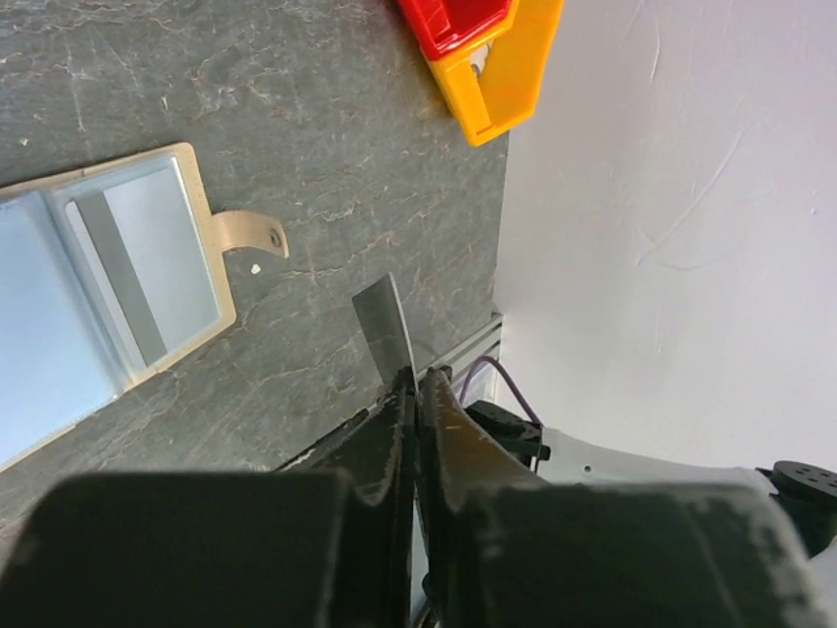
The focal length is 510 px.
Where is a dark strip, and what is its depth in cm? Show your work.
Position in the image: (118, 275)
Endpoints: (89, 196), (155, 360)
Size in the image = sqrt((155 - 89)**2 + (360 - 196)**2) = 177 px
Physical size ~ 8.3 cm
Distance from the camera = focal length * physical size / size in the image = 510 * 8.3 / 177 = 23.9 cm
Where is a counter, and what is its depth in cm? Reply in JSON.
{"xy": [288, 92], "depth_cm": 31.1}
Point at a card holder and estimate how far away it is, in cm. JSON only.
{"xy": [157, 249], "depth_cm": 24.5}
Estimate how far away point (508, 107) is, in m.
0.511
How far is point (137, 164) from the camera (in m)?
0.230
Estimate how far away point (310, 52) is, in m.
0.322
